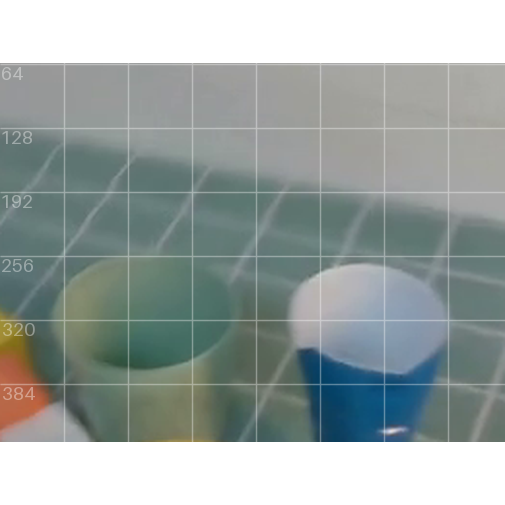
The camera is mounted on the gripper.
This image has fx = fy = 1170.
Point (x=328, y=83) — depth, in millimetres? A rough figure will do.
671

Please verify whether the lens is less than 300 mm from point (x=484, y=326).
No

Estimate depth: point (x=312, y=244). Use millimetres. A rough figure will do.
670

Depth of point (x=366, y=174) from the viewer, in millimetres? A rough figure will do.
701

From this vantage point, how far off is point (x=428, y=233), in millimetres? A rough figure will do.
676

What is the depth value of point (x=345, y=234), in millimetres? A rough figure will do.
676

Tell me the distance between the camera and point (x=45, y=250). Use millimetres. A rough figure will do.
670

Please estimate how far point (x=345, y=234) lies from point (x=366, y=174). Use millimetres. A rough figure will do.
45

